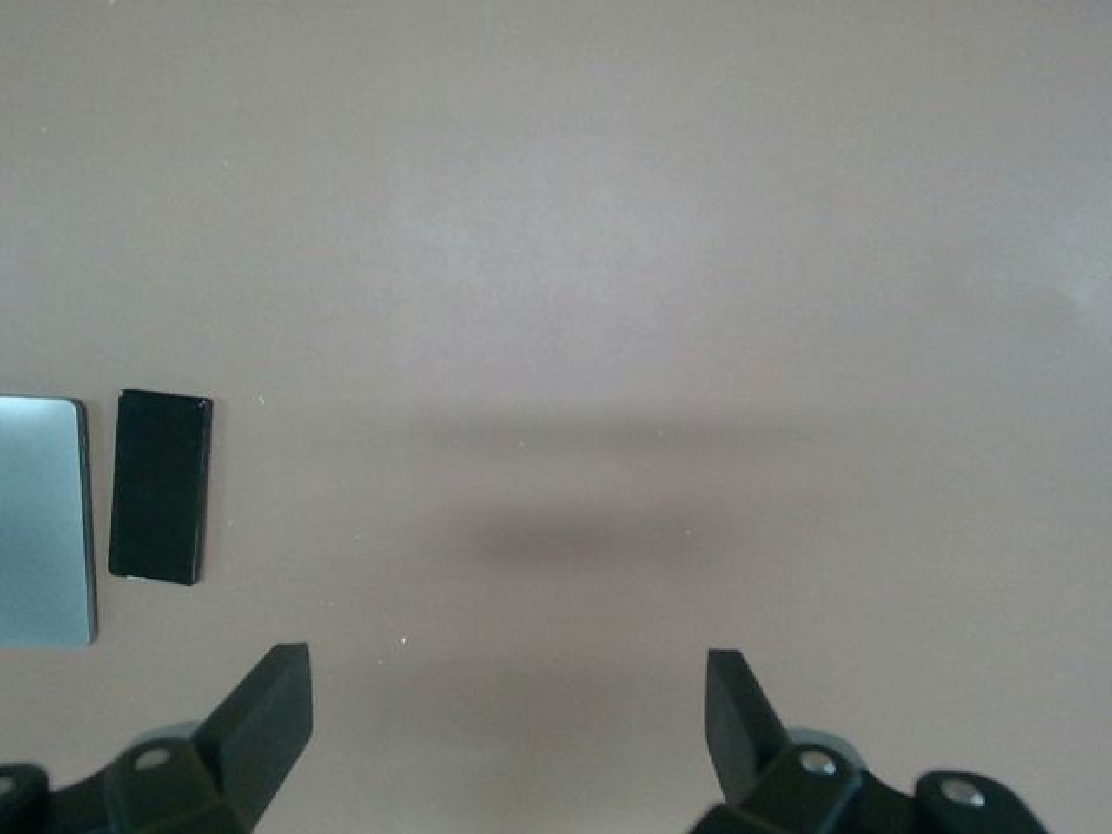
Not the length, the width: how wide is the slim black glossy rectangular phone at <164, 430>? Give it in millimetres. 76 mm
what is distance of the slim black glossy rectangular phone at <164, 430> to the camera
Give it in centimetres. 54.0 cm
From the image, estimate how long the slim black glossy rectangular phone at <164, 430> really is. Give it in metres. 0.154 m
